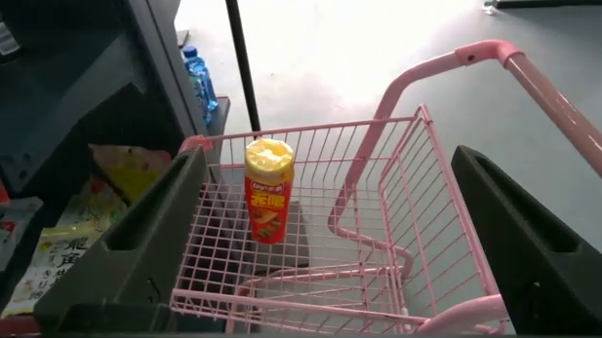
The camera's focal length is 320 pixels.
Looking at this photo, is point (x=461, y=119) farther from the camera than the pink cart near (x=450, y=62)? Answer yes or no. yes
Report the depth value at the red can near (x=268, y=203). 47.8 cm
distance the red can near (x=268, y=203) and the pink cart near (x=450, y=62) 35.7 cm
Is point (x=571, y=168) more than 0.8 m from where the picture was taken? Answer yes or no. yes
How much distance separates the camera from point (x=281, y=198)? 47.1 cm
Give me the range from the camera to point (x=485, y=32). 224.9 cm
